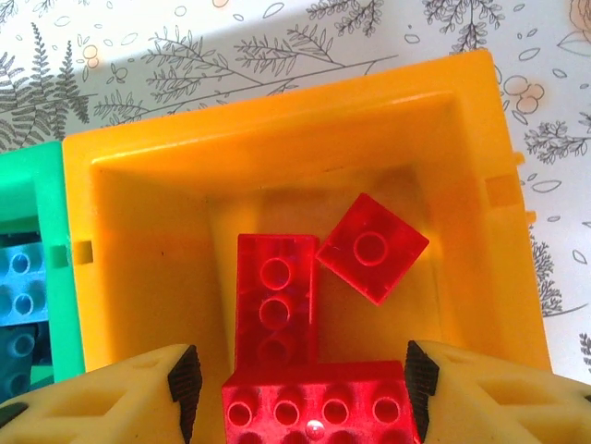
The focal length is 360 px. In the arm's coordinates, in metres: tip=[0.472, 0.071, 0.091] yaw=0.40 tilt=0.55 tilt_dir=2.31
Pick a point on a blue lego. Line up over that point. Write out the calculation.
Blue lego: pixel (23, 296)
Spot straight below the gripper: (332, 312)
Offset right in the picture ≈ -0.119 m
Offset up in the picture ≈ 0.012 m
Picture right, in the arm's axes = (cos(yaw), sin(yaw)) = (cos(0.40), sin(0.40)) = (0.921, 0.389)
Picture up, in the arm's axes = (-sin(yaw), cos(yaw)) = (-0.389, 0.921)
Move = offset right * picture right + offset up * picture up = -0.119 * (0.921, 0.389) + 0.012 * (-0.389, 0.921) = (-0.114, -0.035) m
New position = tip + move = (0.472, 0.071) + (-0.114, -0.035) = (0.358, 0.036) m
Distance to move = sqrt((-0.114)^2 + (-0.035)^2) = 0.119 m
Lined up to begin with (within 0.02 m)? 0.119 >= 0.02, so no
